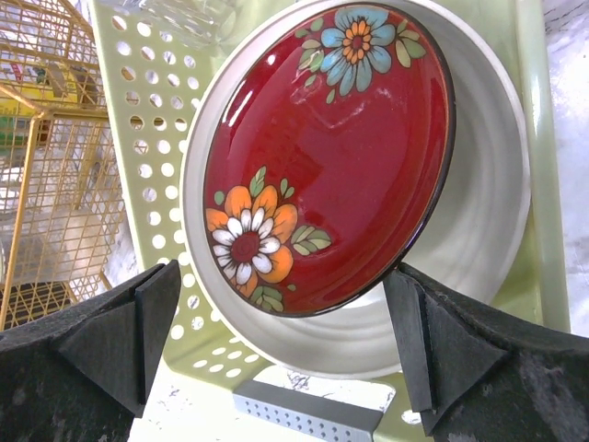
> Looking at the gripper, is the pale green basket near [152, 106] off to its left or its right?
Left
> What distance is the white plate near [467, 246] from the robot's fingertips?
~9cm
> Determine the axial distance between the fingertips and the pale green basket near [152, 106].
~12cm
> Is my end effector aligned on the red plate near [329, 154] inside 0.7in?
No
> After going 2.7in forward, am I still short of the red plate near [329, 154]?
No
